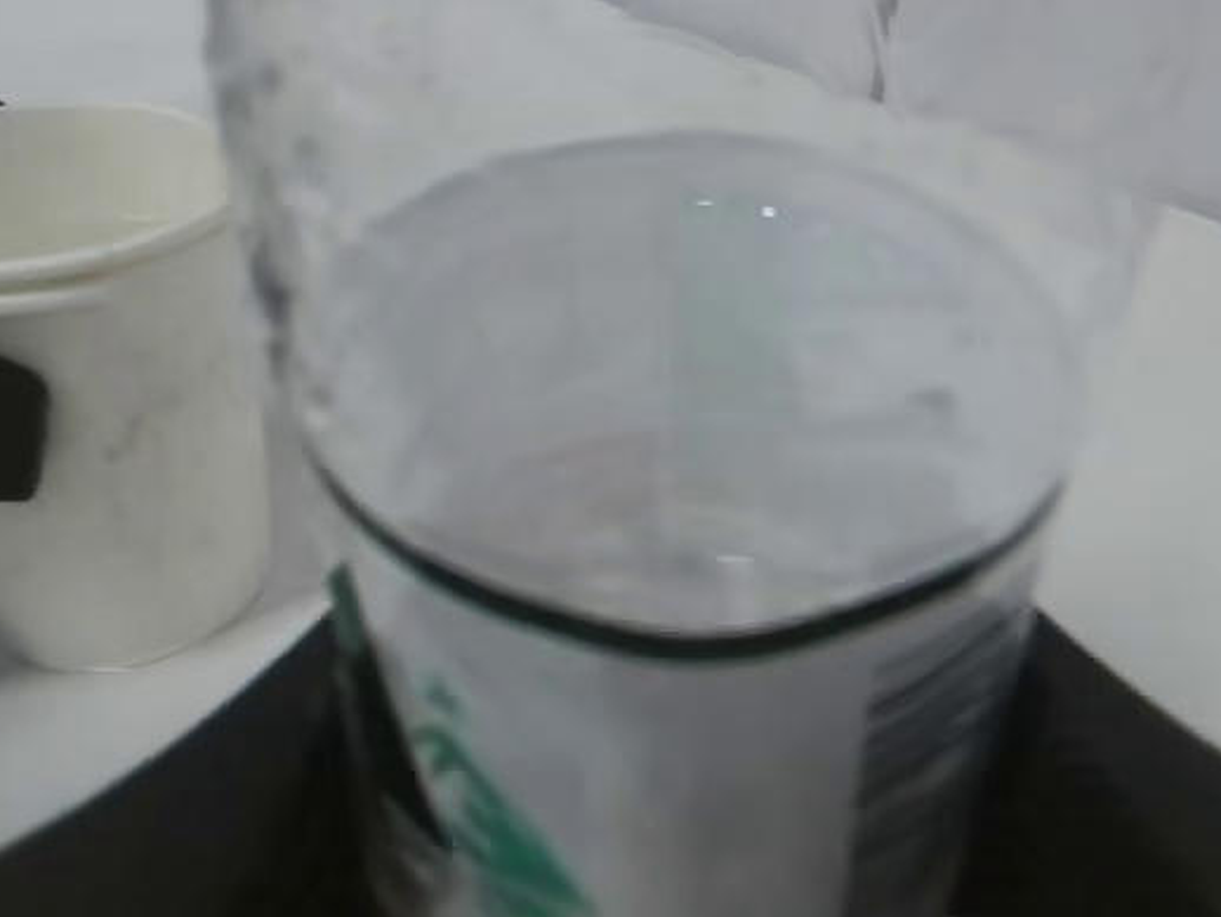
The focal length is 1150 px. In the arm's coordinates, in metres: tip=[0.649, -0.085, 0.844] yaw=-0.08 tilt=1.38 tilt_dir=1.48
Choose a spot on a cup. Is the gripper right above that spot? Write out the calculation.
Cup: pixel (83, 265)
Where the gripper would land: below the picture
Error right in the picture ≈ -0.087 m
Error up in the picture ≈ 0.072 m
Picture right, in the arm's axes = (cos(yaw), sin(yaw)) = (cos(-0.08), sin(-0.08)) = (0.997, -0.080)
Picture up, in the arm's axes = (-sin(yaw), cos(yaw)) = (0.080, 0.997)
Move = error right × picture right + error up × picture up = -0.087 × (0.997, -0.080) + 0.072 × (0.080, 0.997) = (-0.081, 0.079) m
Target = tip + move = (0.649, -0.085) + (-0.081, 0.079) = (0.568, -0.006) m
Length of the move = √((-0.081)² + 0.079²) = 0.113 m
Lined up (within 0.02 m)? 0.113 ≥ 0.02, so no
